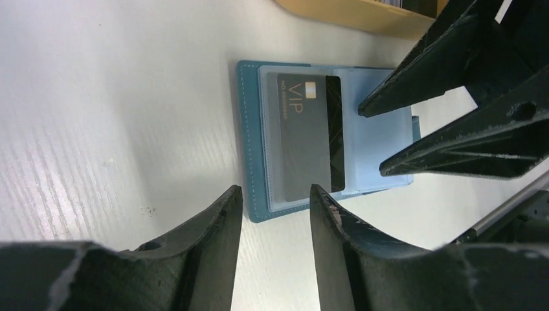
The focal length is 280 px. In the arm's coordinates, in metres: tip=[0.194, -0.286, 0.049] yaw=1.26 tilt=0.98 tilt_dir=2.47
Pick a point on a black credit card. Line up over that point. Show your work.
Black credit card: at (309, 93)
Spot straight below the gripper: (251, 186)
Error right in the image ≈ 0.041 m
Error up in the image ≈ 0.062 m
Image right, in the arm's axes = (cos(yaw), sin(yaw)) = (cos(1.26), sin(1.26)) = (0.306, 0.952)
Image up, in the arm's axes = (-sin(yaw), cos(yaw)) = (-0.952, 0.306)
Move = error right × image right + error up × image up = 0.041 × (0.306, 0.952) + 0.062 × (-0.952, 0.306) = (-0.046, 0.058) m
Target = tip + move = (0.194, -0.286) + (-0.046, 0.058) = (0.148, -0.228) m
Distance to move = √((-0.046)² + 0.058²) = 0.074 m
Lined up to begin with (within 0.02 m)? 0.074 ≥ 0.02, so no
